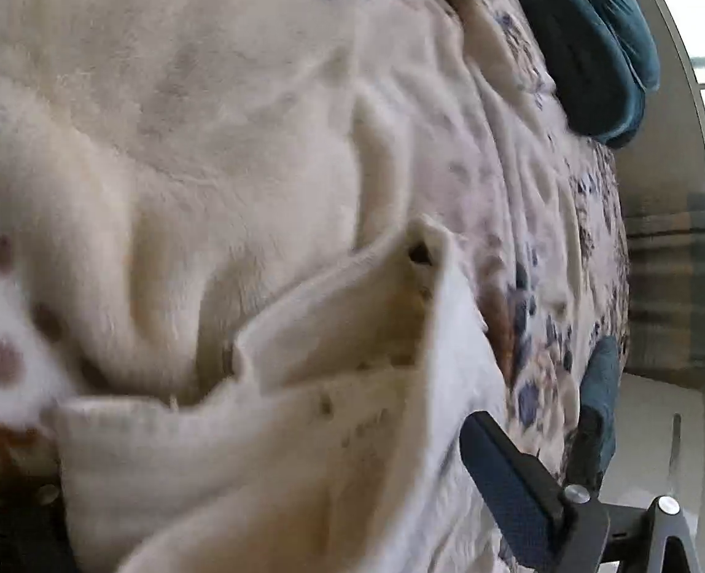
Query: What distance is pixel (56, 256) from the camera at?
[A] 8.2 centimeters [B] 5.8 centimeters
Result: B
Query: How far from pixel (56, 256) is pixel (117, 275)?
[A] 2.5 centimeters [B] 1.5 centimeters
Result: B
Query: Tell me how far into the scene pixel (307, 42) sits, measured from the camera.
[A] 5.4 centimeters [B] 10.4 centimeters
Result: B
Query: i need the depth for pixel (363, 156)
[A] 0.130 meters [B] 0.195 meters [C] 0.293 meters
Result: A
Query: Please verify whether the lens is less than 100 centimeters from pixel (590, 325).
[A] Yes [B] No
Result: A
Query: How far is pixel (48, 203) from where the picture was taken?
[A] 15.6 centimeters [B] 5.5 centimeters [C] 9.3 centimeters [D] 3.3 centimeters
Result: B
